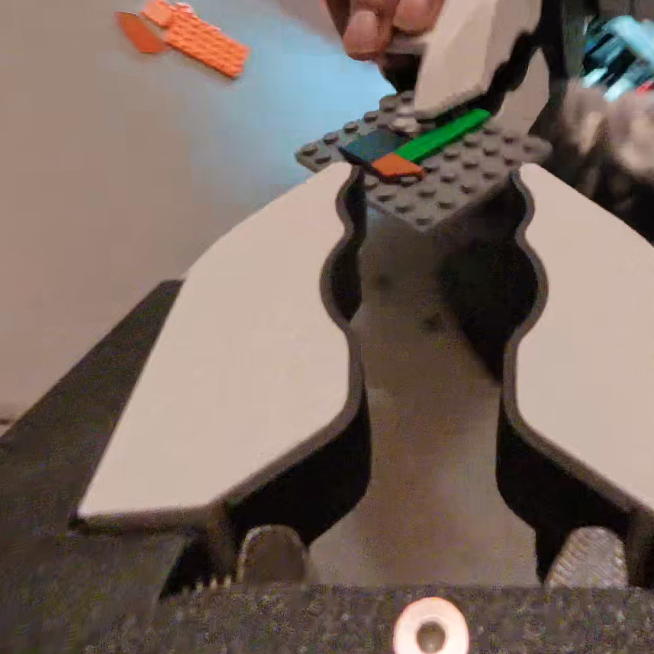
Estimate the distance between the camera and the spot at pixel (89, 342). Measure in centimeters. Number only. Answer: 23.1
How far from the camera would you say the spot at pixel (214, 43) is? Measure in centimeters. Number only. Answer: 40.2
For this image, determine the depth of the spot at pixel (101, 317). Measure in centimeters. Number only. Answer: 24.0
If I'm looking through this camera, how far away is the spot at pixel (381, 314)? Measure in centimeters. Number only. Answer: 32.1
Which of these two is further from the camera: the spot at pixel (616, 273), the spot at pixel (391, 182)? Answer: spot at pixel (391, 182)
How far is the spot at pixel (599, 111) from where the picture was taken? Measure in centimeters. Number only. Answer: 41.6
